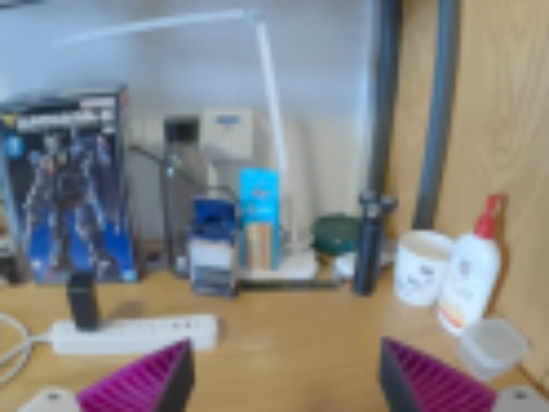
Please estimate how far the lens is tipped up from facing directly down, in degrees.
Around 66 degrees.
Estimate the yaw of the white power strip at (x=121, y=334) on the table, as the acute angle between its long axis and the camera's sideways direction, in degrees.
Around 13 degrees.
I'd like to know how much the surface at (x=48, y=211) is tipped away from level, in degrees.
Around 88 degrees.
